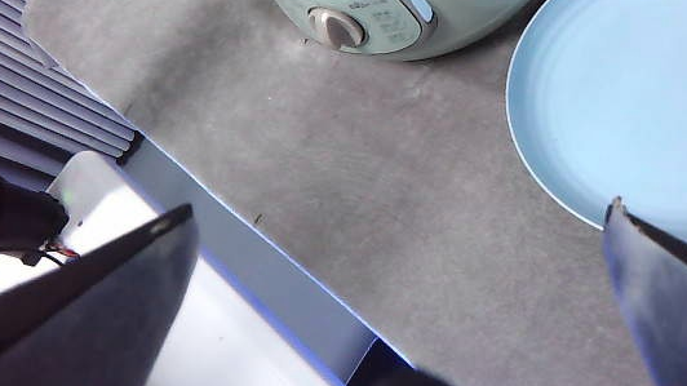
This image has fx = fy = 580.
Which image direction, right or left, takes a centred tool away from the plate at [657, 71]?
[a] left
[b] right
a
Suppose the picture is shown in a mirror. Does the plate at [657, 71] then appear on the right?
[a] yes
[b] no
b
